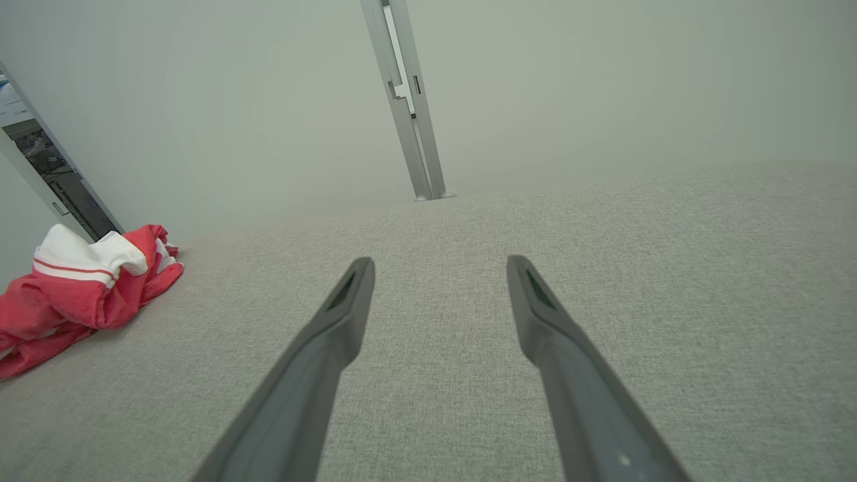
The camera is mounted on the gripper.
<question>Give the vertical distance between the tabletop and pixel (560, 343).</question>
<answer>It's 0.123 metres up.</answer>
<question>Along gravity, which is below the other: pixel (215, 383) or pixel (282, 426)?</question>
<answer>It's pixel (215, 383).</answer>
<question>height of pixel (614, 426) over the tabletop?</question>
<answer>Its height is 0.124 metres.</answer>
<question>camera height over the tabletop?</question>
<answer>It's 0.190 metres up.</answer>
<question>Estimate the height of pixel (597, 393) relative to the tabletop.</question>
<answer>It's 0.123 metres up.</answer>
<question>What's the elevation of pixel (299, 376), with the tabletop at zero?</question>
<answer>Its height is 0.137 metres.</answer>
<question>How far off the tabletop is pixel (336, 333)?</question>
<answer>Its height is 0.133 metres.</answer>
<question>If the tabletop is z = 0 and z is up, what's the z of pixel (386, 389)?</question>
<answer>Its height is 0.000 metres.</answer>
